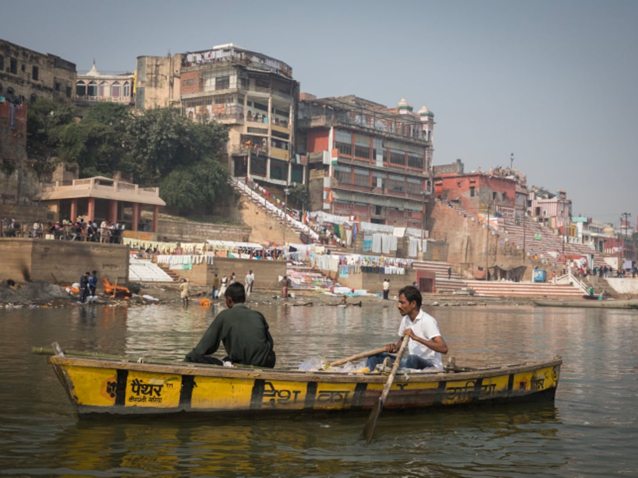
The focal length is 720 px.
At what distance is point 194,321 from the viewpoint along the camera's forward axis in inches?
875

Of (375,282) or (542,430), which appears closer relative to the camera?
(542,430)

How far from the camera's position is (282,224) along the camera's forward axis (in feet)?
168

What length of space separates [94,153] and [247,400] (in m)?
44.0

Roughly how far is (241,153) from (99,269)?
2754 cm

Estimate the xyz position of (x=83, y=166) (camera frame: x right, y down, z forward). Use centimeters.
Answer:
(-1570, -484, 4810)

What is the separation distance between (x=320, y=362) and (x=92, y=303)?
2003 centimetres

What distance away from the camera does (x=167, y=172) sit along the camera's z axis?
53008mm

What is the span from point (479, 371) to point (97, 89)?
60.9 m

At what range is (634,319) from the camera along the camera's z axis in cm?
3462

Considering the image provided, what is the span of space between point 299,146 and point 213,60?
37.2 feet

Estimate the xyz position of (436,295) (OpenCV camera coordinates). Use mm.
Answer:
(7911, 3813, 48545)

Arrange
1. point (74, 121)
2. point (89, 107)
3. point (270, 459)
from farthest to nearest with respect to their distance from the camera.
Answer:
1. point (89, 107)
2. point (74, 121)
3. point (270, 459)

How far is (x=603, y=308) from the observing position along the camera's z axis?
46.9m

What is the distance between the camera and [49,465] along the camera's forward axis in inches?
252

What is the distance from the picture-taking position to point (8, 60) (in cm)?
5151

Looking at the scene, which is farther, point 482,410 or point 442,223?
point 442,223

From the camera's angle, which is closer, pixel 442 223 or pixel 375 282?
pixel 375 282

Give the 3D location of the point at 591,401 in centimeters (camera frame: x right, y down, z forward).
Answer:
(399, 239, 1054)

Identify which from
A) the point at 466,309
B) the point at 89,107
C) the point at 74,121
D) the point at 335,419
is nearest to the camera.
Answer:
the point at 335,419

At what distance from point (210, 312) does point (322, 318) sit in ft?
13.8

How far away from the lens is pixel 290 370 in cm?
828

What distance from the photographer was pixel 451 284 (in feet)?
182
